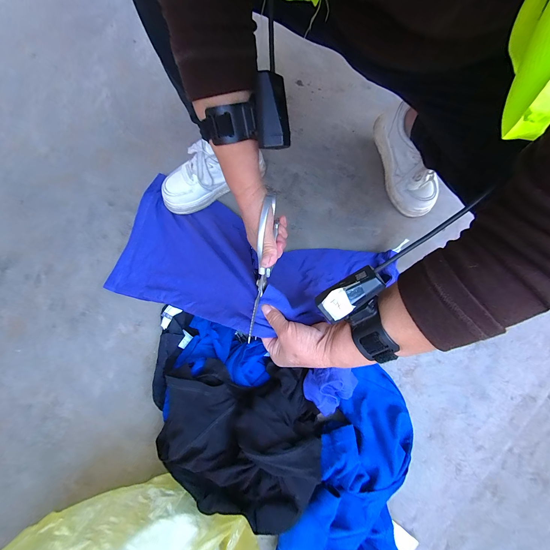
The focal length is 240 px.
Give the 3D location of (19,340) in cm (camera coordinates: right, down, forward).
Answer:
(-49.8, 12.8, 47.2)

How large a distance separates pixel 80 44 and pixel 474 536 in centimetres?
150.7

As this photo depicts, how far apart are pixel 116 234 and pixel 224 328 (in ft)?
1.11

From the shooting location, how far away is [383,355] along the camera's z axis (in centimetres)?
24.0

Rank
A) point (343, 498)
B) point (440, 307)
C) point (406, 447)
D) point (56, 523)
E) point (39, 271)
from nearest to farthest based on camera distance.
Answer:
point (440, 307)
point (56, 523)
point (343, 498)
point (406, 447)
point (39, 271)

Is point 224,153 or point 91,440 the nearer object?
point 224,153

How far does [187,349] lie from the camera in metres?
0.44

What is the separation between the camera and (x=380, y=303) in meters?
0.25

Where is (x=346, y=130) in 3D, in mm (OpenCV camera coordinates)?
(186, -376, 630)

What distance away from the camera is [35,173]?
0.59m

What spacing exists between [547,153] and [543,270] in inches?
2.90

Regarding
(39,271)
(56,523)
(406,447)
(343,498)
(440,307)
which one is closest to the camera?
(440,307)

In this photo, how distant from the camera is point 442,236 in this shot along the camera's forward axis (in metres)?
0.54

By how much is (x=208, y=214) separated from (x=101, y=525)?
0.50 m

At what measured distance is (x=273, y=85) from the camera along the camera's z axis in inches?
9.64

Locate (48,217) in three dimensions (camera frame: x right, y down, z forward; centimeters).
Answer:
(-51.2, -13.1, 54.8)

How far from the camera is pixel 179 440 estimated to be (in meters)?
0.34

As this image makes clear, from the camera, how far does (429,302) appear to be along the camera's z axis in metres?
0.20

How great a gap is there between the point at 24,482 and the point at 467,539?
738mm

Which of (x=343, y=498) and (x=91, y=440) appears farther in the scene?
(x=91, y=440)

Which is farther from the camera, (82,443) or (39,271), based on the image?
(39,271)

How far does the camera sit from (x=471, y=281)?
184 millimetres

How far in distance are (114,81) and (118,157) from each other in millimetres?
273
